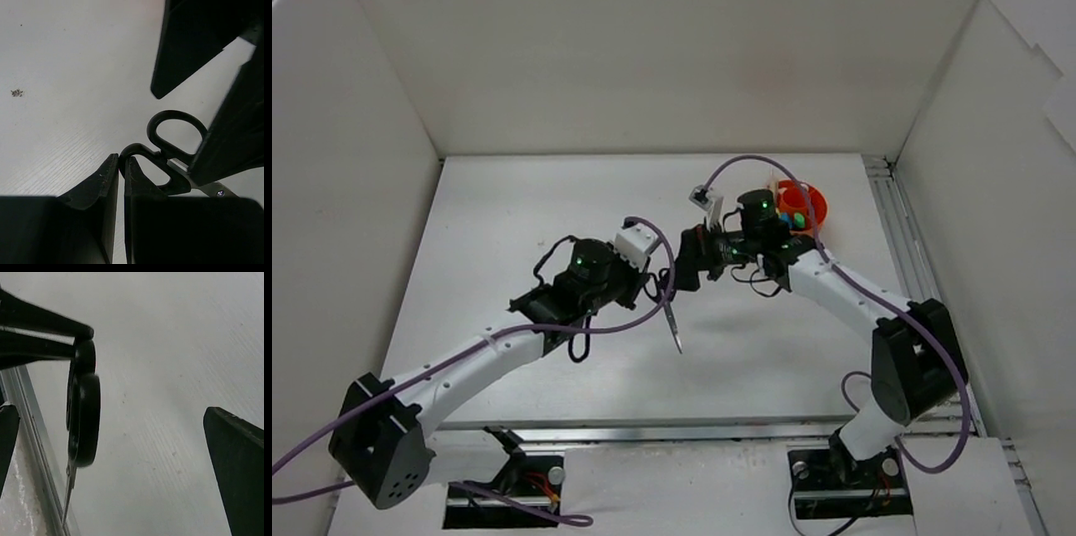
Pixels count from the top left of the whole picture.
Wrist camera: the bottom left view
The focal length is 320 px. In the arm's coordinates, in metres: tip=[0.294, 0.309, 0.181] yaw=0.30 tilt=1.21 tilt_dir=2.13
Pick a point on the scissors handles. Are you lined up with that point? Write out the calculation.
Scissors handles: pixel (87, 418)
Where the gripper would land, going straight down: (109, 412)
Offset right in the picture ≈ 0.002 m
Offset up in the picture ≈ -0.005 m
Picture right, in the arm's axes = (cos(yaw), sin(yaw)) = (cos(0.30), sin(0.30)) = (0.955, 0.296)
Picture up, in the arm's axes = (-sin(yaw), cos(yaw)) = (-0.296, 0.955)
Move = offset right · picture right + offset up · picture up = 0.002 · (0.955, 0.296) + (-0.005) · (-0.296, 0.955) = (0.003, -0.004) m
Goal = tip + move = (0.294, 0.309) + (0.003, -0.004) = (0.297, 0.305) m
Distance to move = √(0.003² + (-0.004)²) = 0.005 m
Lined up (within 0.02 m)? 0.005 < 0.02, so yes
